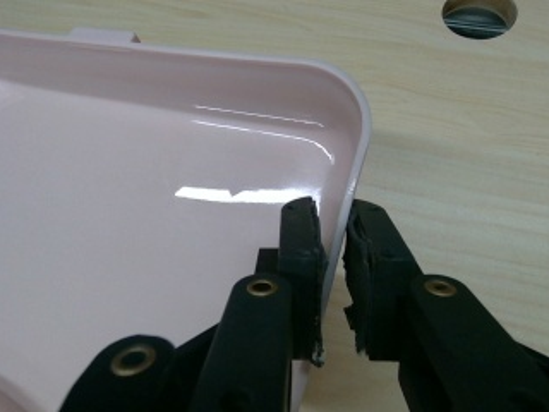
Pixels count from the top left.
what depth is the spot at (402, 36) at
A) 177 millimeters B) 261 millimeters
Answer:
B
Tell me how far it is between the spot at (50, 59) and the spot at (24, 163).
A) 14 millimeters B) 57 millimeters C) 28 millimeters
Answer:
B
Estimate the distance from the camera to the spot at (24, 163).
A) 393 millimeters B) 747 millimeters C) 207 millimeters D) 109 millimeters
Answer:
C
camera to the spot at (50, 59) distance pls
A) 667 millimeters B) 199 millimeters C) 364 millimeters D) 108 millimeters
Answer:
B
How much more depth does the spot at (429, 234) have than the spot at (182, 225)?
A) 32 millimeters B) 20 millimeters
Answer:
A
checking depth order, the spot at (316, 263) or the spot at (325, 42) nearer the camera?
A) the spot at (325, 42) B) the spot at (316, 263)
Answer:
B
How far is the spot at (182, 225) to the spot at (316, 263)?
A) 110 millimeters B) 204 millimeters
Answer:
A
